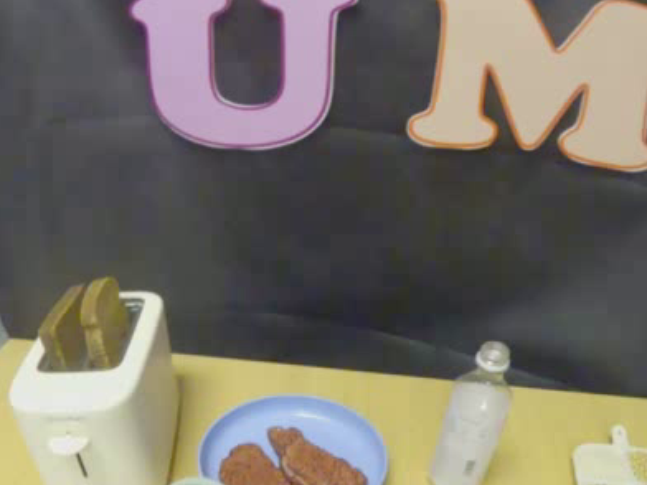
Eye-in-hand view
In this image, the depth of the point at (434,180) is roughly 77.5 centimeters.
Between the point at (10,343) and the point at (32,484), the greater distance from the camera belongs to the point at (10,343).
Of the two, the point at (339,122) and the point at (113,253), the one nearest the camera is the point at (339,122).
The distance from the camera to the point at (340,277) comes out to 85.6 centimeters.
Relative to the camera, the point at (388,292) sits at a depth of 85.2 centimeters.
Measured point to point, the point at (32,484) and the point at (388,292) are 60.5 centimeters apart.
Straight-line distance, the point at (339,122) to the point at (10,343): 66.8 centimeters.
